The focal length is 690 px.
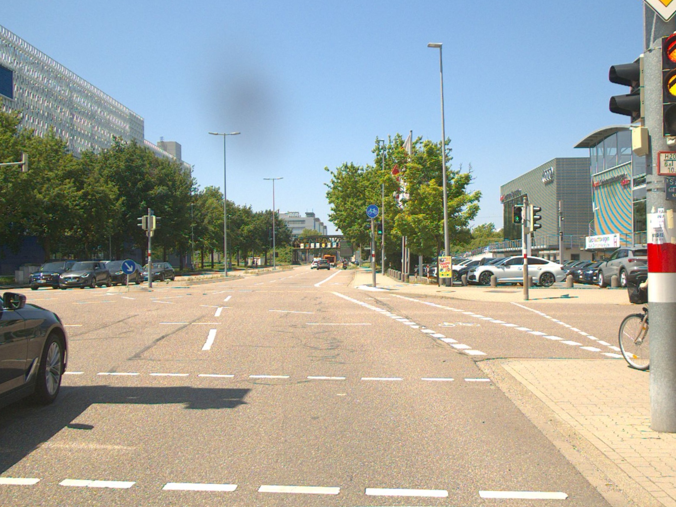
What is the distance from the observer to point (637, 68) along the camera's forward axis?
6110 mm

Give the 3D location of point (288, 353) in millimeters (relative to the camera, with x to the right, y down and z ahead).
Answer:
(-749, 1449, 10562)

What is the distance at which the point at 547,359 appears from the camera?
9.79 m

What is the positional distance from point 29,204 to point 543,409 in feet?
179

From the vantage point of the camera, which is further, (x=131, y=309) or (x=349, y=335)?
(x=131, y=309)

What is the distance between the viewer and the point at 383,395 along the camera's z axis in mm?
7420

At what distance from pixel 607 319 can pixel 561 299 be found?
7.02 metres

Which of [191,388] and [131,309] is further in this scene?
[131,309]

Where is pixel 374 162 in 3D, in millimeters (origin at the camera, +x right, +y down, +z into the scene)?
(3529, -8311, 66761)

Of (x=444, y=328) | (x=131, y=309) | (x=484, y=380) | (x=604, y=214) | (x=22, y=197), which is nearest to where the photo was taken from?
(x=484, y=380)

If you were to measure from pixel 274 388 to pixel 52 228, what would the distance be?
65.5 meters

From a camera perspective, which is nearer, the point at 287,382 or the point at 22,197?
the point at 287,382

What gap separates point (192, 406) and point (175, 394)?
0.65 metres

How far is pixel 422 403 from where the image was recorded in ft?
23.1

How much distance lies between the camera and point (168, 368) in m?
9.13

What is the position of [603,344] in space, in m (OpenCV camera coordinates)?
(4.35, 1.43, 11.18)

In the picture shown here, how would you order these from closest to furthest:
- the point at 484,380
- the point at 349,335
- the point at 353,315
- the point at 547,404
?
the point at 547,404
the point at 484,380
the point at 349,335
the point at 353,315

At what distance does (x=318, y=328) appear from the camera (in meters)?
13.9

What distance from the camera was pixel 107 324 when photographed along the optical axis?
15078 mm

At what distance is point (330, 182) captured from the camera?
66.4 m

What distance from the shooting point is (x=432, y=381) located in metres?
8.18

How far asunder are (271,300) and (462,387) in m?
15.6

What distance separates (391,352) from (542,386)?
10.4 feet
